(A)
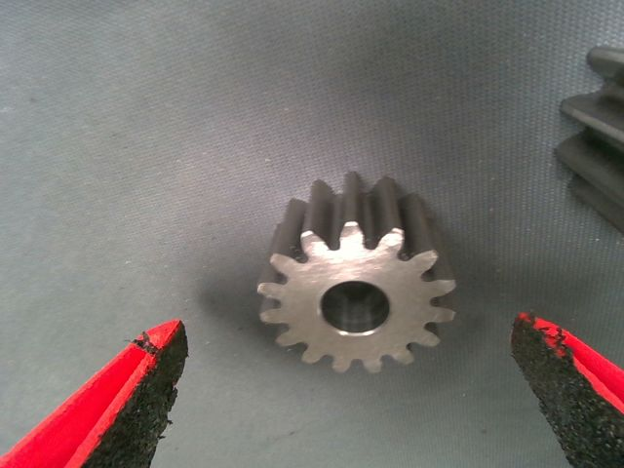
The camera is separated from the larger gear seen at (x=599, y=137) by 7.5 cm.
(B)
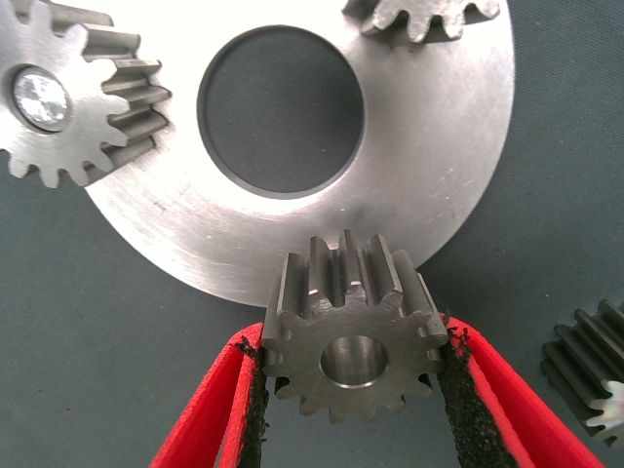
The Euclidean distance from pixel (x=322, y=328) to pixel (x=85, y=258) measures 10.9 cm.
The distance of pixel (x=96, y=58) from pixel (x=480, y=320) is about 15.6 cm.
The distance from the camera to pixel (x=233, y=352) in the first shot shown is 12.8 cm.
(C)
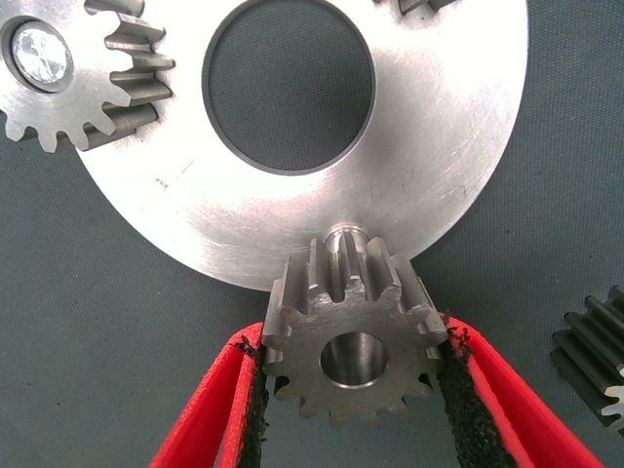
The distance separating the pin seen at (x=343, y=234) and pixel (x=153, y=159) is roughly 6.6 cm.
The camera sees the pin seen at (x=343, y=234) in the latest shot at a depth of 9.5 cm.
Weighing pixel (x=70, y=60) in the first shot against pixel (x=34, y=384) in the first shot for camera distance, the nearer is pixel (x=70, y=60) in the first shot.
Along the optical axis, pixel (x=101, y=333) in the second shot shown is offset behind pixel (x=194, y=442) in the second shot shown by 9.2 cm.
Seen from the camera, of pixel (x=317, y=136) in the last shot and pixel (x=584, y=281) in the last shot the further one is pixel (x=584, y=281) in the last shot.
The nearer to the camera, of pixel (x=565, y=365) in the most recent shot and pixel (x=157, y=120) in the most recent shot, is pixel (x=157, y=120) in the most recent shot.
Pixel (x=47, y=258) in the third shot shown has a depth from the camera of 13.9 cm.
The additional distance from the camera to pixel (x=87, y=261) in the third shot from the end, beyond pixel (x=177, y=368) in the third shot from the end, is 2.0 cm.
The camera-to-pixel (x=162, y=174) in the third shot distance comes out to 11.8 cm.
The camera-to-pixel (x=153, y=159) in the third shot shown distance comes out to 11.6 cm.
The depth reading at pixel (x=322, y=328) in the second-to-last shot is 7.9 cm.
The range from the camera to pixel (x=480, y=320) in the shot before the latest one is 15.4 cm.
